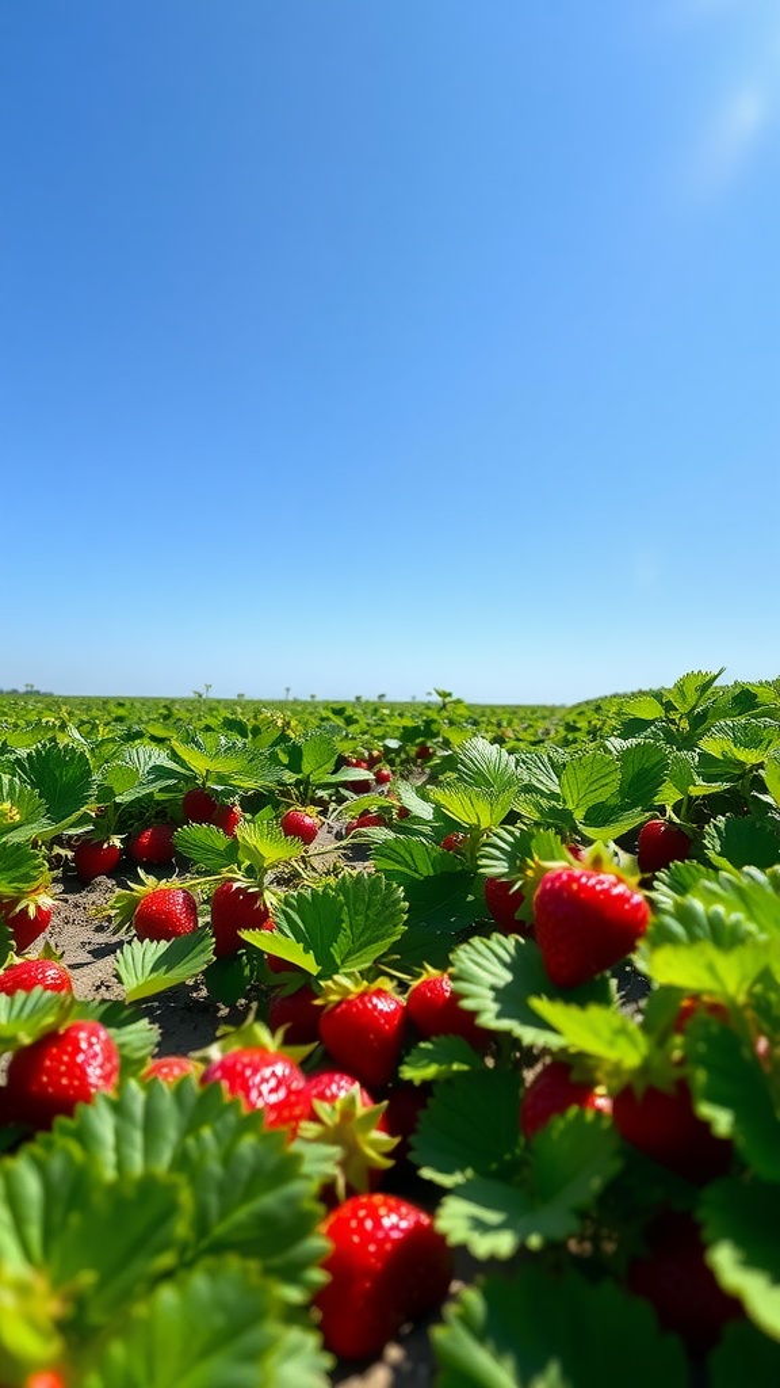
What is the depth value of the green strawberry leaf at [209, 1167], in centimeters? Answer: 18.5 centimeters.
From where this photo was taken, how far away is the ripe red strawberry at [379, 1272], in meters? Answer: 0.200 meters.
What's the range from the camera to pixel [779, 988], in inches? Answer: 7.6 inches.
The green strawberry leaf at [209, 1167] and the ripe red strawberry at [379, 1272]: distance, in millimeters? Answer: 51 millimeters.
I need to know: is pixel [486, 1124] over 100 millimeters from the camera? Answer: Yes.
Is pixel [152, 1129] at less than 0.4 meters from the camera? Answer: Yes.
